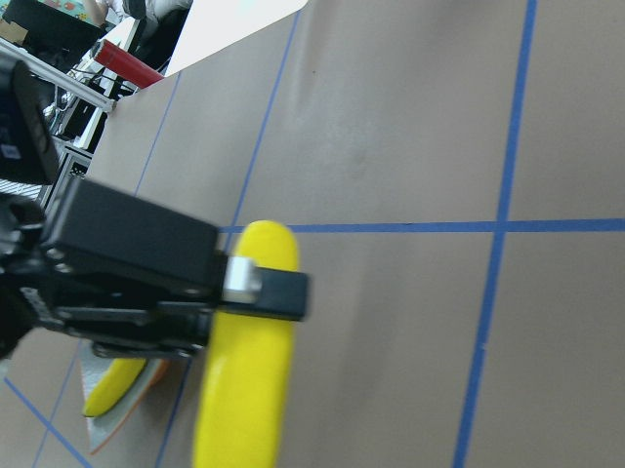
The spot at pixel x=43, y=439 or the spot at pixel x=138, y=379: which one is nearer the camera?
the spot at pixel x=138, y=379
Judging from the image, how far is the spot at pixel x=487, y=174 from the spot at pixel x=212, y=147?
roughly 20.7 inches
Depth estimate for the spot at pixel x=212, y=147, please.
roughly 31.6 inches
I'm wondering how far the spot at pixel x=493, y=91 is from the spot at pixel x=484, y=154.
roughly 2.7 inches
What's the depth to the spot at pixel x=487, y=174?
roughly 16.2 inches
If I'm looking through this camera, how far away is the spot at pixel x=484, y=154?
roughly 16.6 inches
